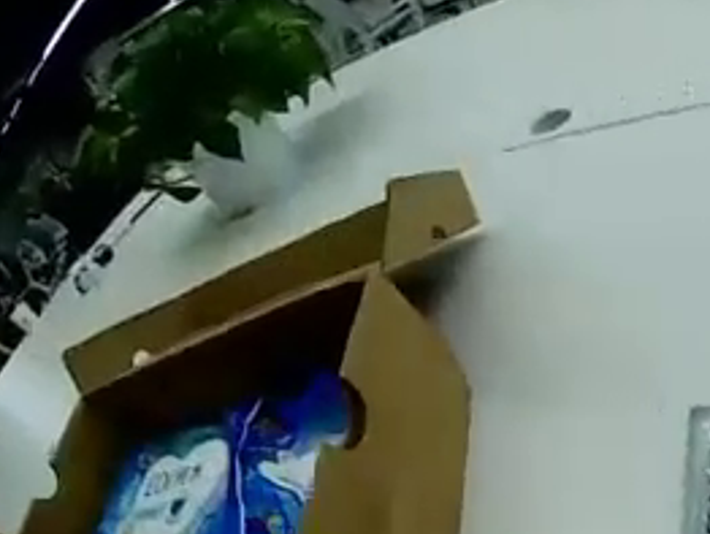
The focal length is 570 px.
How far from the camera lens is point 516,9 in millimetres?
833

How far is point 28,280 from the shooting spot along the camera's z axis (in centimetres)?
525.1

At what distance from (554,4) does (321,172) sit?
0.424 meters

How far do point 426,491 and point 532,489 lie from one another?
0.047 m

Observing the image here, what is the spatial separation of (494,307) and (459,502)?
12.9 cm

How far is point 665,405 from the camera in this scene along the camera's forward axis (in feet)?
0.696

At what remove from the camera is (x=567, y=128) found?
1.438 feet

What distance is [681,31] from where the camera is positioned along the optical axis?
0.464m

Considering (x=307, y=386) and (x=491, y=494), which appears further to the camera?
(x=307, y=386)

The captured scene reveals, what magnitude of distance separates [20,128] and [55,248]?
1.427m

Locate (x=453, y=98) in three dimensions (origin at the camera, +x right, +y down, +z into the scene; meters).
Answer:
(0.110, -0.199, 0.647)

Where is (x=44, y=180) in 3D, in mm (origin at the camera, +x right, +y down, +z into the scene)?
(-3525, -1003, 5692)

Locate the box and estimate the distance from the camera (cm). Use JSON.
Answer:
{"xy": [394, 435], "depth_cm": 21.8}

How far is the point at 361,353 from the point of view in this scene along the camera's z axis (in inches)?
8.66

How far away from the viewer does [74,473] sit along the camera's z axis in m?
0.372

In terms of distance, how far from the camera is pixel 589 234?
0.325 metres

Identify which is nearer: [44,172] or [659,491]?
[659,491]

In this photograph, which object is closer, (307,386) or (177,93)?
(307,386)
